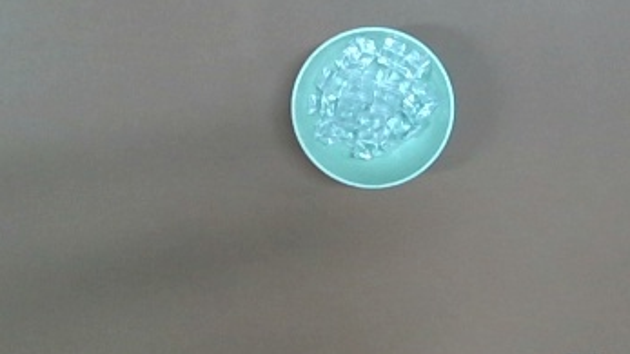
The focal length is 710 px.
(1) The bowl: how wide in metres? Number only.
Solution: 0.138
